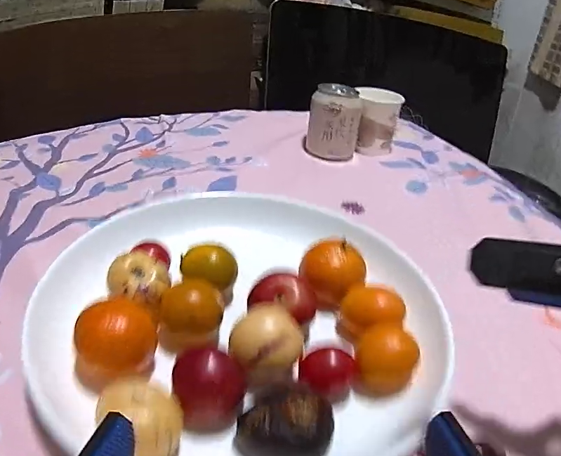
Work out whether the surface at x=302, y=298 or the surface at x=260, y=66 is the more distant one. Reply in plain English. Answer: Of the surface at x=302, y=298 and the surface at x=260, y=66, the one sitting further away is the surface at x=260, y=66.
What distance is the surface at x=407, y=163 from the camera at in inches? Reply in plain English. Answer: The depth of the surface at x=407, y=163 is 22.5 in.
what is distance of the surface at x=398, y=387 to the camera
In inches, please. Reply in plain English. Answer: The depth at the surface at x=398, y=387 is 8.7 in.
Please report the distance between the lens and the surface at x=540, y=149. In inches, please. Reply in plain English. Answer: From where the picture was taken, the surface at x=540, y=149 is about 59.9 in away.
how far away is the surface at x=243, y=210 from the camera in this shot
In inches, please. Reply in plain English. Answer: The surface at x=243, y=210 sits 13.8 in from the camera.
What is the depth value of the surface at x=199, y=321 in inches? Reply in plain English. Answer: The surface at x=199, y=321 appears at a camera distance of 9.2 in.
